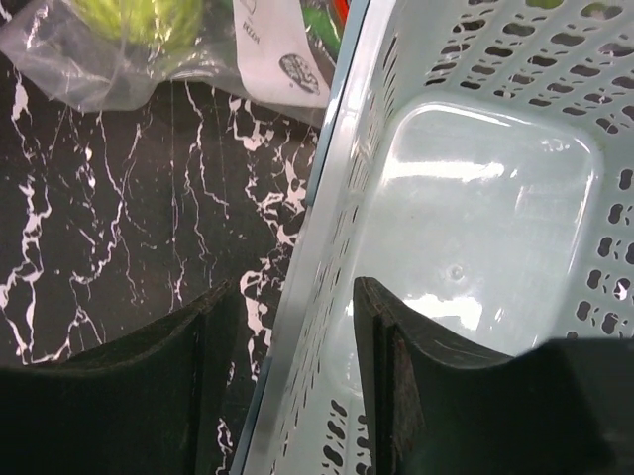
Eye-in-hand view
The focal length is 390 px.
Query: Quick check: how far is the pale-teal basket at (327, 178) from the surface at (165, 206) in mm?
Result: 219 millimetres
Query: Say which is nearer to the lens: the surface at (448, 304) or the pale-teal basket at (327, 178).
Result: the pale-teal basket at (327, 178)
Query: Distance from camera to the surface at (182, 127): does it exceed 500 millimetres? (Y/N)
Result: N
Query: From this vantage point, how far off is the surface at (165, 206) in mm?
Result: 303 millimetres
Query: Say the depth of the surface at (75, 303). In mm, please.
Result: 321 millimetres
